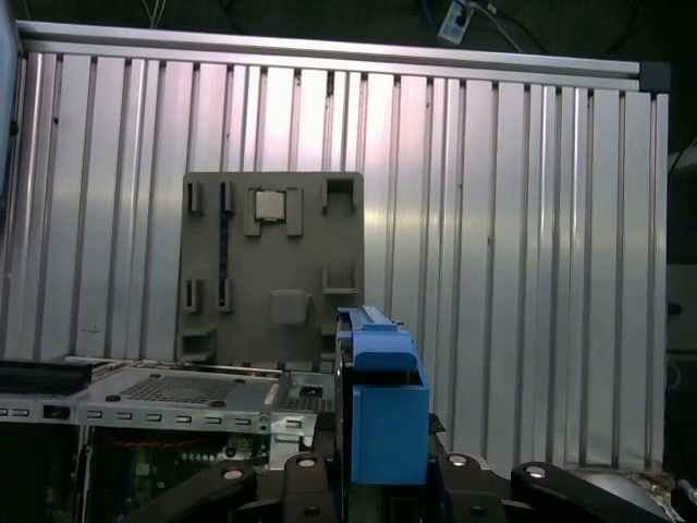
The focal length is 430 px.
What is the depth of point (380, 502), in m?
0.12
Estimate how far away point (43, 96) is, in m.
0.50
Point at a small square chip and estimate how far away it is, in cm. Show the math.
Location: (269, 204)
Edge pixels: (270, 191), (270, 221)
Size in the image = 221 − 191 = 30 px
True size ≈ 3.5 cm
Distance from the camera = focal length × true size ÷ size in the image = 430 × 3.5 ÷ 30 = 50.2 cm
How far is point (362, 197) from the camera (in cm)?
50.5
